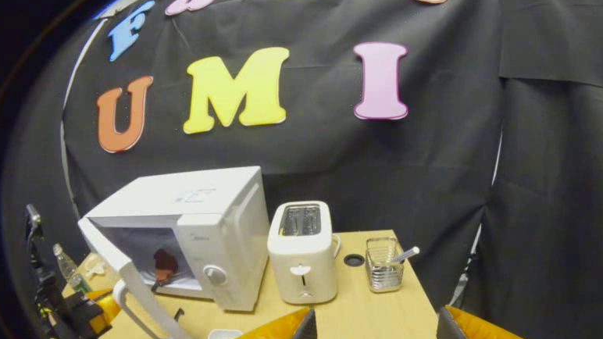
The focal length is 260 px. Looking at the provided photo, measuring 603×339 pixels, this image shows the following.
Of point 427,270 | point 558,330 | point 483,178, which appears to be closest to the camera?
point 558,330

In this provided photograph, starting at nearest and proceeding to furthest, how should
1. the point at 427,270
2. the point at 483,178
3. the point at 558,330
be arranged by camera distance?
the point at 558,330 < the point at 483,178 < the point at 427,270

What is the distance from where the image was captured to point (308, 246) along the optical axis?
436mm

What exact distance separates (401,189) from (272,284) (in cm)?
54.7

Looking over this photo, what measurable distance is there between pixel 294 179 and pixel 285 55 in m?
0.476

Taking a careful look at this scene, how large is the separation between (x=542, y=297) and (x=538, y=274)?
0.090 m

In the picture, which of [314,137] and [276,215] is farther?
[314,137]

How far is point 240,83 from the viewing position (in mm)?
792

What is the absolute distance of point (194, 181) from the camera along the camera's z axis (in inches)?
22.83

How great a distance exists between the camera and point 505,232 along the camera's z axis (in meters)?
0.649

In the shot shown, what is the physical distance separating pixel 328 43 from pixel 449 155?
606mm

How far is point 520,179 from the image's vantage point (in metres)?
0.590

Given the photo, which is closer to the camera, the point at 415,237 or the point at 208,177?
the point at 208,177

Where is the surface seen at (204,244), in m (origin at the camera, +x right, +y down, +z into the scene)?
(-0.171, 0.129, 0.384)

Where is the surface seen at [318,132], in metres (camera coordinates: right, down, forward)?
(0.049, -0.134, 0.795)

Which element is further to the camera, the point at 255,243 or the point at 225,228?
the point at 255,243

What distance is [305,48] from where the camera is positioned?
0.754m

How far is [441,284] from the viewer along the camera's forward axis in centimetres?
89.3

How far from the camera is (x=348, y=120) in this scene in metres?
0.778

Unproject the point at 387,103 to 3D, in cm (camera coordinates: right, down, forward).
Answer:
(25.7, -24.9, 74.8)

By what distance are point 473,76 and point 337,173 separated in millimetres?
633

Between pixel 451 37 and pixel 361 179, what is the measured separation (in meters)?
0.682

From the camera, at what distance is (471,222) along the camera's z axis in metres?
0.815
